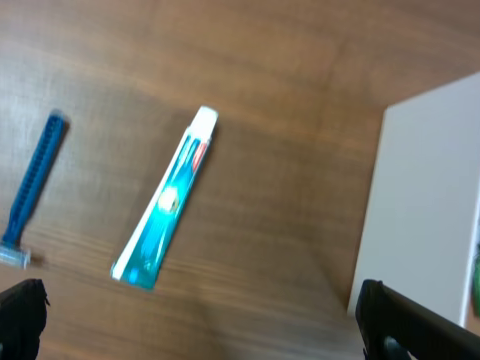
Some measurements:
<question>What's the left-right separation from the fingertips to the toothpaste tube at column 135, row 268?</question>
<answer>Around 5.1 centimeters to the left.</answer>
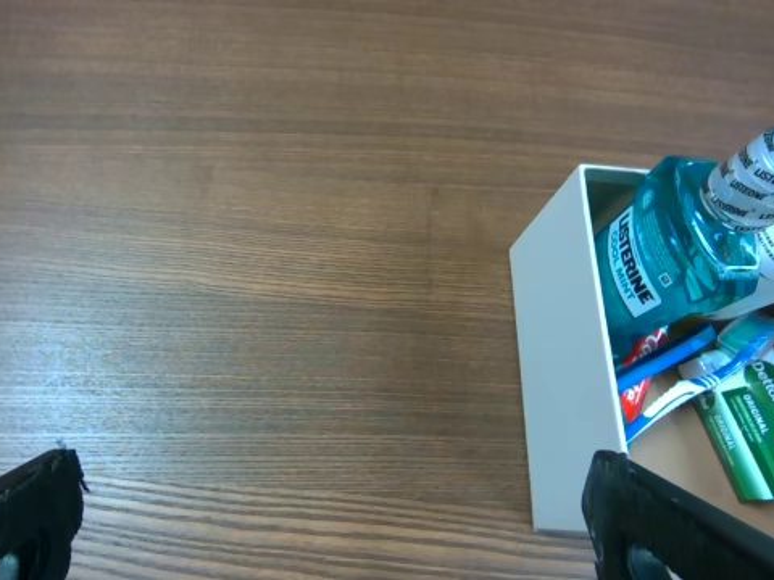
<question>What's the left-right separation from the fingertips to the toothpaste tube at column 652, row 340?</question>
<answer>Around 19.1 centimeters to the right.</answer>
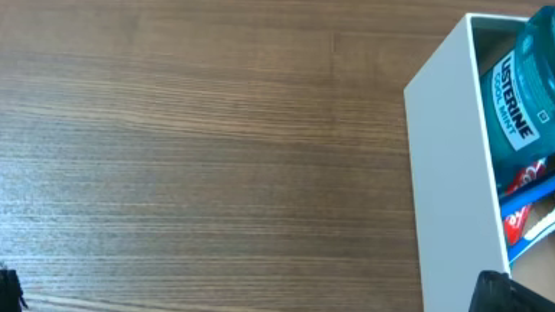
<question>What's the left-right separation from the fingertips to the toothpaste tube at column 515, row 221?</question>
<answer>Around 18.0 centimeters to the right.</answer>
